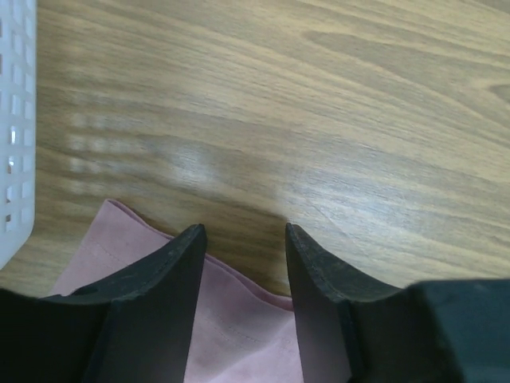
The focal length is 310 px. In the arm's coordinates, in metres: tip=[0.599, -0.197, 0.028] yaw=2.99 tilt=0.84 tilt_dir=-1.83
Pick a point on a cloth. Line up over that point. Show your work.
Cloth: pixel (243, 338)
Where the gripper would land: (244, 229)
Offset right in the image ≈ 0.000 m
Offset up in the image ≈ -0.057 m
Image right, in the arm's axes = (cos(yaw), sin(yaw)) = (cos(2.99), sin(2.99)) = (-0.989, 0.151)
Image up, in the arm's axes = (-sin(yaw), cos(yaw)) = (-0.151, -0.989)
Move = offset right × image right + offset up × image up = 0.000 × (-0.989, 0.151) + (-0.057) × (-0.151, -0.989) = (0.009, 0.056) m
Target = tip + move = (0.599, -0.197) + (0.009, 0.056) = (0.608, -0.141) m
Length of the move = √(0.009² + 0.056²) = 0.057 m
Lined up to begin with (within 0.02 m)? 0.057 ≥ 0.02, so no
